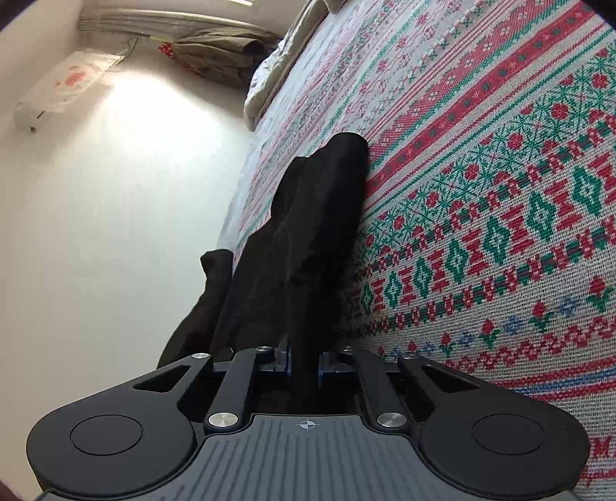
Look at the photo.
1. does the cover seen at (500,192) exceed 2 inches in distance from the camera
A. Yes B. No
A
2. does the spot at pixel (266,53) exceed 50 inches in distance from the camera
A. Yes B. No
A
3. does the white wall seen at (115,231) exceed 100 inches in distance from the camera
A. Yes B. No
B
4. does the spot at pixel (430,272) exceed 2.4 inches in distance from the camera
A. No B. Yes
B
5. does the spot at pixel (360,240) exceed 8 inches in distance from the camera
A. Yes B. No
B
